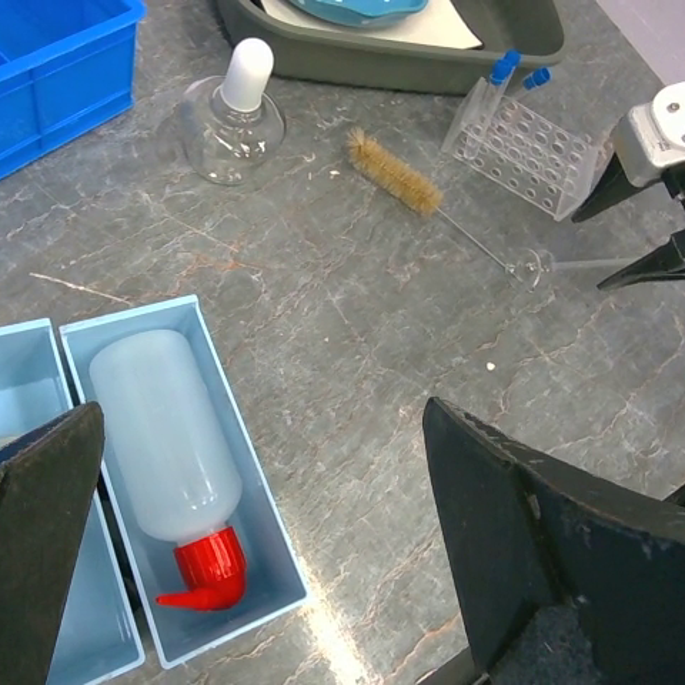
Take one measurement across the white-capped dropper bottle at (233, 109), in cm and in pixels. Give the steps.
Physical size ≈ 7.1 cm
Endpoints: (206, 79), (273, 155)
Size in pixels = √((273 − 206)² + (155 − 79)²) = 101 px
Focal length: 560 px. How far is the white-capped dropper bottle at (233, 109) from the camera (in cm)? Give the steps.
Depth = focal length × physical size / size in pixels = 560 × 7.1 / 101 = 39.4 cm
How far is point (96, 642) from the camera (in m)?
0.283
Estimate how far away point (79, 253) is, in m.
0.381
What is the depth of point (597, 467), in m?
0.427
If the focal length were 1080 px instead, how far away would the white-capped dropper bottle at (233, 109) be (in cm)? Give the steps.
Depth = focal length × physical size / size in pixels = 1080 × 7.1 / 101 = 75.9 cm
